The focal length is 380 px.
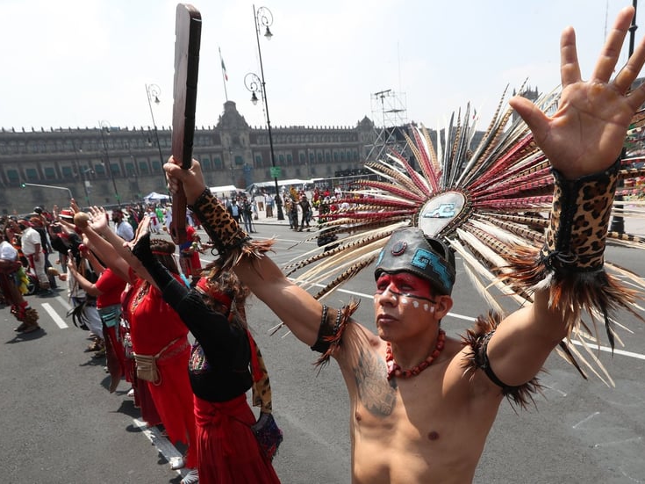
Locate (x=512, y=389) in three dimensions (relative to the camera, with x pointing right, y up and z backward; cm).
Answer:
(65, -50, -127)

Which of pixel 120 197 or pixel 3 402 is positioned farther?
pixel 120 197

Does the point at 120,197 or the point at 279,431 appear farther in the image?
the point at 120,197

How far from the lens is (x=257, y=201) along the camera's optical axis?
37623 mm

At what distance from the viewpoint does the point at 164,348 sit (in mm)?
3047

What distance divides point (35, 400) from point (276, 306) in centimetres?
483

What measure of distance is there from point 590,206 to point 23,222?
49.5ft

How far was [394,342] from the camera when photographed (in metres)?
1.50

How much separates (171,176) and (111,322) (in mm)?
3444

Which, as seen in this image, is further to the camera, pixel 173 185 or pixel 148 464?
pixel 148 464

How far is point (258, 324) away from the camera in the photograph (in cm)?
671

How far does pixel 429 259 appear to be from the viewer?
1.47 metres

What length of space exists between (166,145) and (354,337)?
68.7m

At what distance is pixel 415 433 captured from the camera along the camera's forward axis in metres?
1.42

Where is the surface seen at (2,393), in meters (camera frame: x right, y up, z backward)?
(-4.17, -1.97, -5.17)

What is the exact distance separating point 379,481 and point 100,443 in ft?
11.8

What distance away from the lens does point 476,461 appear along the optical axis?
1.41 meters

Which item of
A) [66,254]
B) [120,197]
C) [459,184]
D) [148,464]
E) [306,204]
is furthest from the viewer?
[120,197]

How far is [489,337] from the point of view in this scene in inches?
52.1

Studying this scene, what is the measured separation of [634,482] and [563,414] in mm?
826

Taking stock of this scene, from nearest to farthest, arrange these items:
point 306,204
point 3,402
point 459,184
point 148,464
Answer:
1. point 459,184
2. point 148,464
3. point 3,402
4. point 306,204

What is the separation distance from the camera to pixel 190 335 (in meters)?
6.21

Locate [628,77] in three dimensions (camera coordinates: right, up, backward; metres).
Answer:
(0.75, 0.40, -0.90)
